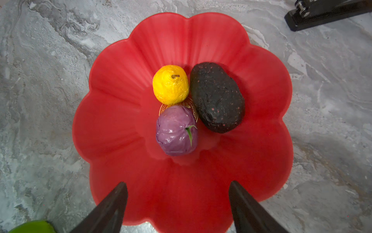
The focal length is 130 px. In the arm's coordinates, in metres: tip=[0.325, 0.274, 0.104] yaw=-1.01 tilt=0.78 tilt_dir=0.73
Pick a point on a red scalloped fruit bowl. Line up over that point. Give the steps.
Red scalloped fruit bowl: at (121, 70)
Spot straight below the gripper: (185, 174)
Error right in the picture ≈ -0.092 m
Error up in the picture ≈ 0.139 m
Picture right, in the arm's axes = (cos(yaw), sin(yaw)) = (cos(-1.01), sin(-1.01)) = (0.532, -0.847)
Picture up, in the arm's axes = (-sin(yaw), cos(yaw)) = (0.847, 0.532)
Move = error right * picture right + error up * picture up = -0.092 * (0.532, -0.847) + 0.139 * (0.847, 0.532) = (0.069, 0.152) m
New position = tip + move = (0.325, 0.274) + (0.069, 0.152) = (0.394, 0.426) m
Length of the move = sqrt(0.069^2 + 0.152^2) = 0.167 m
Lined up before moving (within 0.02 m)? 0.167 >= 0.02, so no
